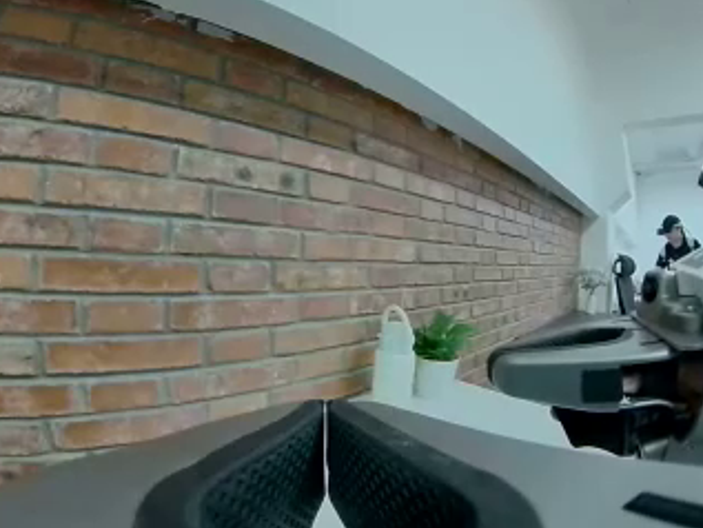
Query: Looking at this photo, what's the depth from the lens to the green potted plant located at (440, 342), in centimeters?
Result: 72.1
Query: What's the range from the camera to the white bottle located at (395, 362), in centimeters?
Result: 64.1
